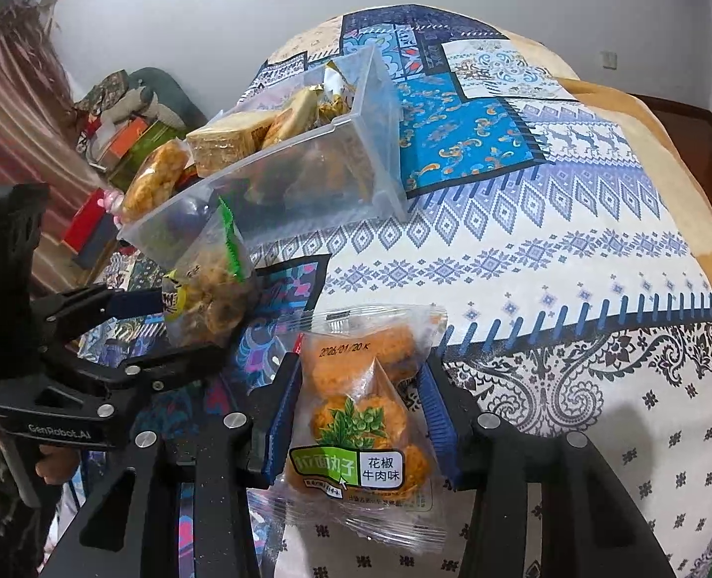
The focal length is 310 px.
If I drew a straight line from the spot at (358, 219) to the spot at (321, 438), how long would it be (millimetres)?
139 millimetres
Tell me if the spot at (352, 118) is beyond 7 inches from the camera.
Nope
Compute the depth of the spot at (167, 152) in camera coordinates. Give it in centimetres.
21.5 centimetres
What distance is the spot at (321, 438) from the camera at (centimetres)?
8.8 centimetres
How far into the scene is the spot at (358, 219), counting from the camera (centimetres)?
19.2 centimetres
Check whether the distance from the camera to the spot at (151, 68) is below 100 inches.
Yep
